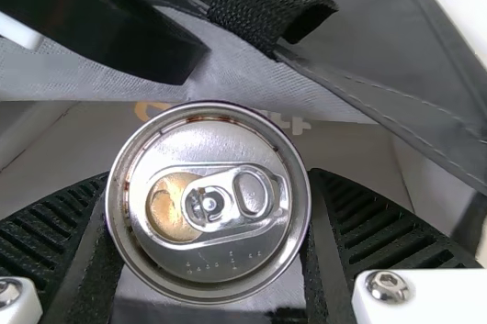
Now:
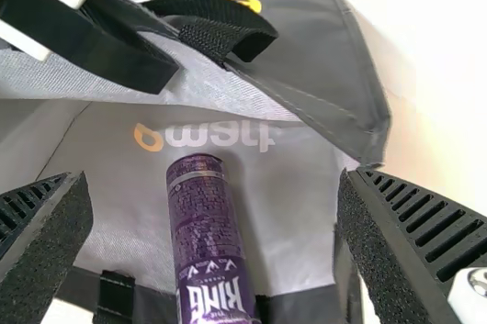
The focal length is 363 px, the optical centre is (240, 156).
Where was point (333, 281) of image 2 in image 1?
hidden
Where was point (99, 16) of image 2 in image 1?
out of view
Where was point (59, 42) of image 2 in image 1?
[52, 23]
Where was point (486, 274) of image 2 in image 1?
on the gripper
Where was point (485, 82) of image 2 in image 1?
out of view
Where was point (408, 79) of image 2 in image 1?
hidden
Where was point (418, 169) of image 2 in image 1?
hidden
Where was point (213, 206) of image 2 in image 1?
hidden
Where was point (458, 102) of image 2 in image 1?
out of view
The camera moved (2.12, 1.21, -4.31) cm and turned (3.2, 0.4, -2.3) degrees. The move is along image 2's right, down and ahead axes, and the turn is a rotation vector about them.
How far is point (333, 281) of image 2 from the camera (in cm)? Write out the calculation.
In image 1: hidden, so can't triangulate
Depth by eye ≈ 25.1 cm
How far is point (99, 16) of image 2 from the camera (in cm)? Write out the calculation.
In image 1: out of view, so can't triangulate
Depth by eye ≈ 17.9 cm
